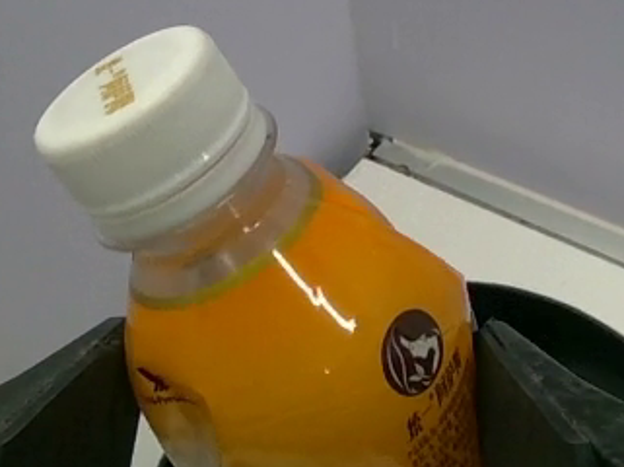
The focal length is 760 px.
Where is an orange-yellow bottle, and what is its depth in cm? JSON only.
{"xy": [300, 337], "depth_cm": 11.1}
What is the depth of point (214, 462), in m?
0.120
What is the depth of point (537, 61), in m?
0.546
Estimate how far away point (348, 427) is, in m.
0.113
